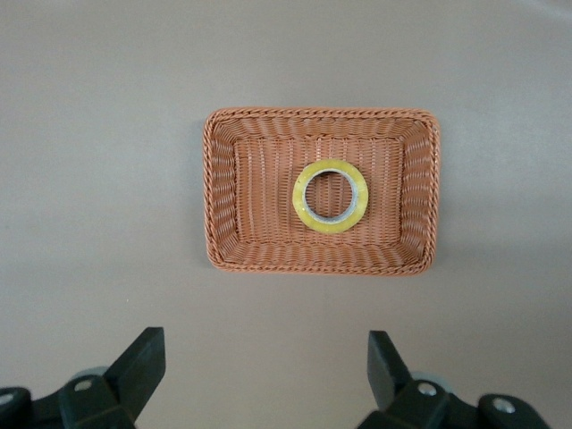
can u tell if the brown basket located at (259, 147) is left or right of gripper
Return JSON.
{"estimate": "left"}
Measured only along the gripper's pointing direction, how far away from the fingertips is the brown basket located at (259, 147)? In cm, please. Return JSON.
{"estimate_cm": 41.5}
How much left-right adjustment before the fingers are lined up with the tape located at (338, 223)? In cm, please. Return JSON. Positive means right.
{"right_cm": 8.6}
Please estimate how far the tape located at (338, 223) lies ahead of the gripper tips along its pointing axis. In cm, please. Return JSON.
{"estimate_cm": 37.3}
